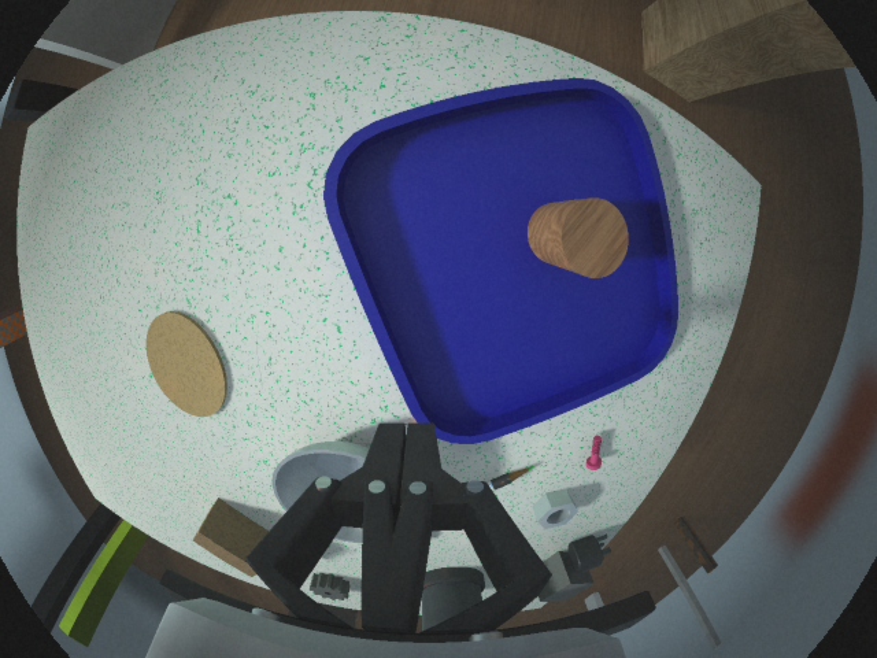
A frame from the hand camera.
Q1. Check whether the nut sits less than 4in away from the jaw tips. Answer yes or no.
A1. no

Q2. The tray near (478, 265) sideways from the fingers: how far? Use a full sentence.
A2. To be in line with the tray, the fingertips should slide 1.5in right.

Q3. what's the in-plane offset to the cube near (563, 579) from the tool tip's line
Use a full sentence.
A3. The alignment correction needed for the cube near (563, 579) in the end effector's frame is 6.6in right and 12.2in down.

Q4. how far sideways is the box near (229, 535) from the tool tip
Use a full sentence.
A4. To be in line with the box near (229, 535), the fingertips should slide 8.5in left.

